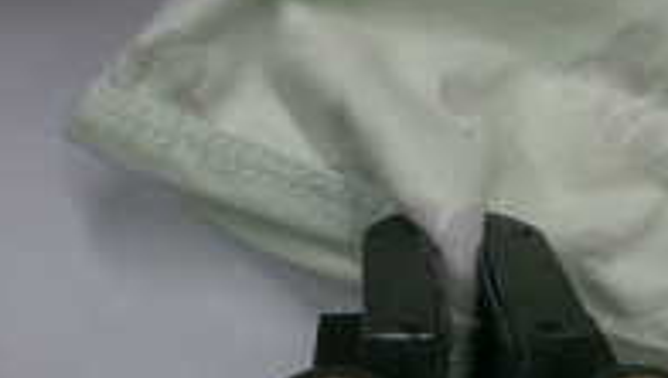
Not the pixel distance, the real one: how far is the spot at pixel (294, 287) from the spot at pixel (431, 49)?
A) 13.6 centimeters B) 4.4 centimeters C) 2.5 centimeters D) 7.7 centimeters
B)

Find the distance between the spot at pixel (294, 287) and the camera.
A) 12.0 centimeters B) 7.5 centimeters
A)

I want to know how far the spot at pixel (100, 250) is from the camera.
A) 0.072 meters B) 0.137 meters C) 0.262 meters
B)

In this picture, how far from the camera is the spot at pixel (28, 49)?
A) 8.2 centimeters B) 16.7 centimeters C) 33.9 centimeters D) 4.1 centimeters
B)

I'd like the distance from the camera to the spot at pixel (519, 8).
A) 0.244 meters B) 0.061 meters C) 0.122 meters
C)

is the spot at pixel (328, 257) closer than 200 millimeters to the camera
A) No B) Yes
B)

